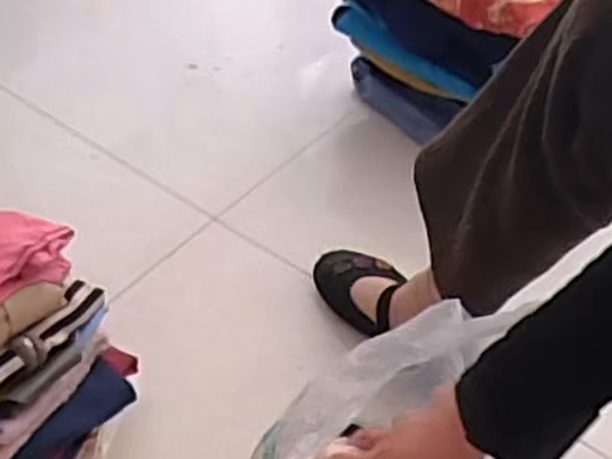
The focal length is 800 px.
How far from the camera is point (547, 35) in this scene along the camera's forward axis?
569 millimetres

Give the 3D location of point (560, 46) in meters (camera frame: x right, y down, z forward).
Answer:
(0.165, -0.119, 0.529)

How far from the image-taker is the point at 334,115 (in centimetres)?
128.5

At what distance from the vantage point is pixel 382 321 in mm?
820

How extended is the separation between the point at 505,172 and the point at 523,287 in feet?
0.368

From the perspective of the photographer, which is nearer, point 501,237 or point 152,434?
point 501,237

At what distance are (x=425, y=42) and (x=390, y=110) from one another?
0.172 meters

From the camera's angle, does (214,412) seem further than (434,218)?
Yes

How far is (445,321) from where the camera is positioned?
0.574 metres

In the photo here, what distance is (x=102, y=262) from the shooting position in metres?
0.926

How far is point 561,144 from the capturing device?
532 millimetres

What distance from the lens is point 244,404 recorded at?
2.826ft

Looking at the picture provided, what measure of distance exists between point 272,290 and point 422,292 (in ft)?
0.759

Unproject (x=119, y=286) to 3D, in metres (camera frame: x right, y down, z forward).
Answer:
(-0.216, 0.066, 0.914)

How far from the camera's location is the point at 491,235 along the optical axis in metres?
0.656

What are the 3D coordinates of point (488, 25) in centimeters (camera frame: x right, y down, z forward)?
(20.3, -22.7, 90.4)

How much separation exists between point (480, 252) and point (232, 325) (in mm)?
351

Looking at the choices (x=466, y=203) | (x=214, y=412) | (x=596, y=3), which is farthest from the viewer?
(x=214, y=412)

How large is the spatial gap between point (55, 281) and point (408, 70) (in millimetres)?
575

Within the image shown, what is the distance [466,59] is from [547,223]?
1.263 ft

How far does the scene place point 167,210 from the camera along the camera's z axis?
109.7cm

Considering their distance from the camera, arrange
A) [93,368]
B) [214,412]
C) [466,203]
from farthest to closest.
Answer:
1. [214,412]
2. [93,368]
3. [466,203]

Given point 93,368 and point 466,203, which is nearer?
point 466,203
